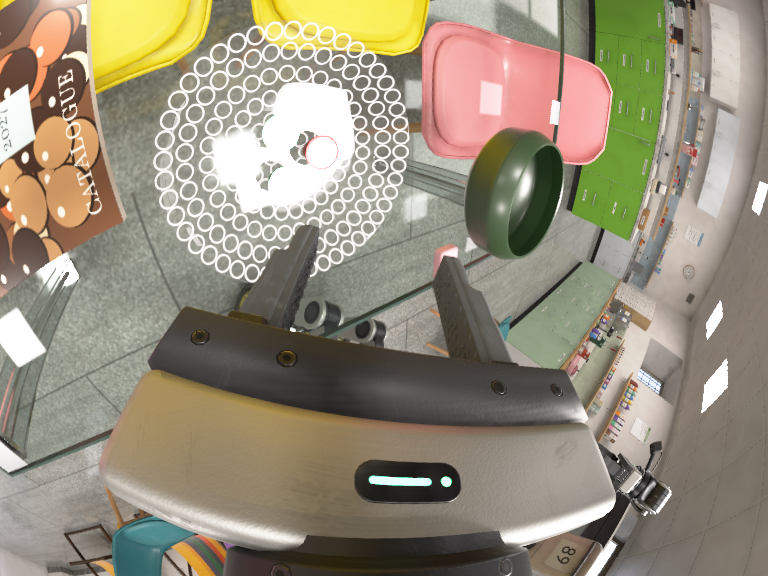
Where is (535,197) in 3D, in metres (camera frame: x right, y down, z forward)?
(0.358, -0.214, 0.604)

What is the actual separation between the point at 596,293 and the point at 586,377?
4.314 ft

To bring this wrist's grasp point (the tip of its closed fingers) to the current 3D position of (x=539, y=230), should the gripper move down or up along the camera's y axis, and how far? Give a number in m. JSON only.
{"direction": "up", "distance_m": 0.114}

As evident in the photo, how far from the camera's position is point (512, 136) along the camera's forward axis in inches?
16.30

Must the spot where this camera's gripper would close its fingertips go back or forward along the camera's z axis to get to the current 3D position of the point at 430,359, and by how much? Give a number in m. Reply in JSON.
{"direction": "back", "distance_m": 0.083}

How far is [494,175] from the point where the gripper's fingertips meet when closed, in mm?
359

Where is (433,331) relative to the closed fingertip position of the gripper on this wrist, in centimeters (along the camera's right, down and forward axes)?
(39.1, 35.8, 209.6)

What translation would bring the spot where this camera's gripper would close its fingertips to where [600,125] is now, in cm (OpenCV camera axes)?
(74.2, -53.9, 54.1)

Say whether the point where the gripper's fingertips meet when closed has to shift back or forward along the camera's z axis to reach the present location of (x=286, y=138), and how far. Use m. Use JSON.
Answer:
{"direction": "forward", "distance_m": 0.106}

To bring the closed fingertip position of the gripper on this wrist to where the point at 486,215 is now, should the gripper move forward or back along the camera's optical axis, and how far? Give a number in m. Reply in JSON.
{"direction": "forward", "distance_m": 0.299}

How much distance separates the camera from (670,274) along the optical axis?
160.81 inches

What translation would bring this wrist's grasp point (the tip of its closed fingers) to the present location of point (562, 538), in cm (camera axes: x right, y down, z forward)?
(37.0, 53.2, 20.7)

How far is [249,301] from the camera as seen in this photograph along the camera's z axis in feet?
0.281

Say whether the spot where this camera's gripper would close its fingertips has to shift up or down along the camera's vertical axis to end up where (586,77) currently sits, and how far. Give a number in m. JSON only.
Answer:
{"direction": "up", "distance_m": 0.688}

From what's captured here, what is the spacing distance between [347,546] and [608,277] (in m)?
5.572

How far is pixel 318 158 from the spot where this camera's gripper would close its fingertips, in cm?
19.8

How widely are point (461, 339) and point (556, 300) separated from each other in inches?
165.44

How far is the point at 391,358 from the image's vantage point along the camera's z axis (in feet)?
0.216

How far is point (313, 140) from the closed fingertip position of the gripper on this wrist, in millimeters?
200

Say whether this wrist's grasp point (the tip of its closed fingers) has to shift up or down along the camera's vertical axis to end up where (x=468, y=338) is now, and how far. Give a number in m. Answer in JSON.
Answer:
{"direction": "down", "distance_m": 0.035}
